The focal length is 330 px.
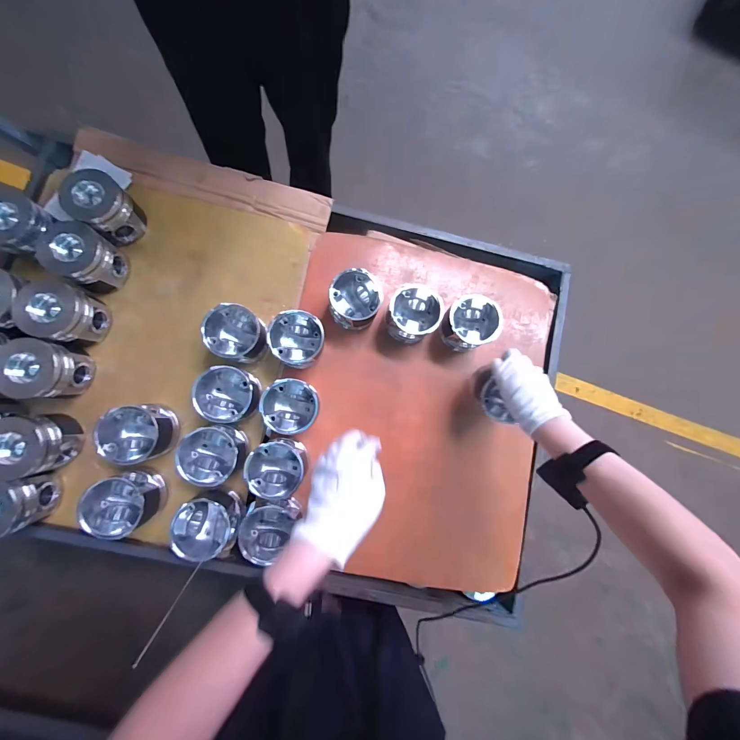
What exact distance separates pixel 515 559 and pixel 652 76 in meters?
2.128

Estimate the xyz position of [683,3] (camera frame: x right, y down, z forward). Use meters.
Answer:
(1.435, -1.680, 1.505)

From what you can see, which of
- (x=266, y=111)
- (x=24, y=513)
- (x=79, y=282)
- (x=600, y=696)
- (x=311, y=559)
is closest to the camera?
(x=311, y=559)

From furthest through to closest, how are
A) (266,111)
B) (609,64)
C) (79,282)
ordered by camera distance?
(609,64)
(266,111)
(79,282)

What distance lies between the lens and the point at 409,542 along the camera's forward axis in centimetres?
61.5

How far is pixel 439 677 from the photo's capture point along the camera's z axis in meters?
1.220

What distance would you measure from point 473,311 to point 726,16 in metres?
2.042

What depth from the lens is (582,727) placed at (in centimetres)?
114.4

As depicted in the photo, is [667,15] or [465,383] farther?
[667,15]

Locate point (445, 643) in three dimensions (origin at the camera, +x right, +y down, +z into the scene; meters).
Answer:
(0.285, 1.029, 1.235)

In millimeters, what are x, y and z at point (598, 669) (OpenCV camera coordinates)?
(829, 1087, 1193)

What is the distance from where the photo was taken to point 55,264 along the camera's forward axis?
0.543 metres

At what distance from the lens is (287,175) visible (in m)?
0.915

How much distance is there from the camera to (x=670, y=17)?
58.55 inches

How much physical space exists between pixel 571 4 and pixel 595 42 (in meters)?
0.252

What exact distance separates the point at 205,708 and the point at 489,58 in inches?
85.34

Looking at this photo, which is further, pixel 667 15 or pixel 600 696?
pixel 667 15

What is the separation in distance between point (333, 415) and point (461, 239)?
1.513 ft

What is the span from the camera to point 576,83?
1.440 metres

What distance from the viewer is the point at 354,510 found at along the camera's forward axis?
0.374 meters

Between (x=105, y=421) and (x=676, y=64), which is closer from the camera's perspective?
(x=105, y=421)

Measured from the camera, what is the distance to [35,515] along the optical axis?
20.92 inches

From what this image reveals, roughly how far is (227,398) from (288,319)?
180mm
